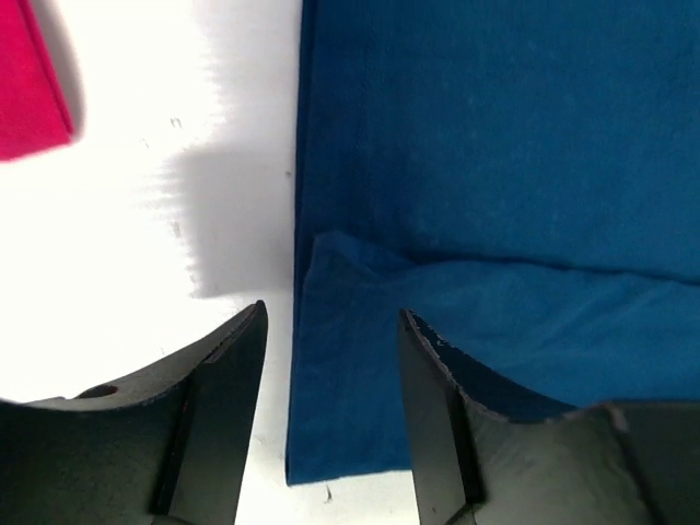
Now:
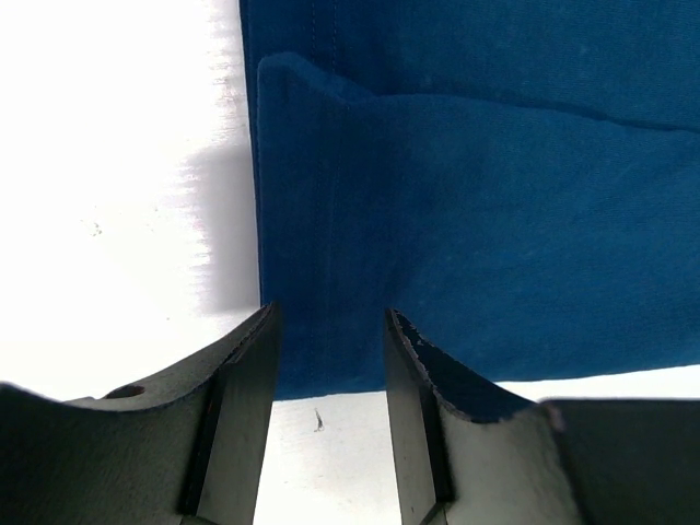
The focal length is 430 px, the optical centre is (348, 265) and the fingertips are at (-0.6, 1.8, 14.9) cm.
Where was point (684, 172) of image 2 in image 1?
[628, 307]
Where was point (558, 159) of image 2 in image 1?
[533, 301]
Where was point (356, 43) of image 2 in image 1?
[383, 217]
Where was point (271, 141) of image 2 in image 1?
[314, 289]
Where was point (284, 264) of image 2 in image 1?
[313, 378]
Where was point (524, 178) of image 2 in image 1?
[507, 316]
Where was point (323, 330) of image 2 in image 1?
[340, 427]
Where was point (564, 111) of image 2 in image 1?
[539, 261]
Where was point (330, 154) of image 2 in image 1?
[359, 300]
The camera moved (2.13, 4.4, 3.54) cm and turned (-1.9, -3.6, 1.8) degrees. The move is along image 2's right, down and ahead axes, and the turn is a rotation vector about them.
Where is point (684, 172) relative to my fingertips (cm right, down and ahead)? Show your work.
Same point in image 1: (628, 307)
Lens distortion: small
With the camera's turn undone = (628, 307) rotated by (1.9, 3.6, -1.8) degrees = (668, 285)
Shift in y = 285 - 172 = 113 px
Pixels from centre = 285 - 265 = 20 px
Depth = (focal length · move down - pixels from centre · move ahead) / shift = (430 · 4.4 - 20 · 3.54) / 113 = (1892 - 70.8) / 113 = 1821.2 / 113 = 16.1 cm
Right of the camera ≈ 12.8 cm
Down from the camera ≈ -3.5 cm
From the fingertips = (right, down, depth) - fingertips = (12.8, -3.5, 16.1) - (-0.6, 1.8, 14.9) = (13.4, -5.3, 1.2) cm
Between the fingers? no
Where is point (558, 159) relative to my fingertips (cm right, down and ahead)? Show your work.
Same point in image 1: (533, 301)
Lens distortion: small
With the camera's turn undone = (533, 301) rotated by (1.9, 3.6, -1.8) degrees = (566, 281)
Shift in y = 281 - 159 = 122 px
Pixels from centre = 281 - 265 = 16 px
Depth = (focal length · move down - pixels from centre · move ahead) / shift = (430 · 4.4 - 16 · 3.54) / 122 = (1892 - 56.64) / 122 = 1835.36 / 122 = 15.0 cm
Right of the camera = (x - centre x) · depth / focal length = (558 - 348) · 15.0 / 430 = 7.3 cm
Down from the camera = (y - centre y) · depth / focal length = (159 - 265) · 15.0 / 430 = -3.7 cm
From the fingertips = (right, down, depth) - fingertips = (7.3, -3.7, 15.0) - (-0.6, 1.8, 14.9) = (7.9, -5.5, 0.1) cm
Between the fingers? no
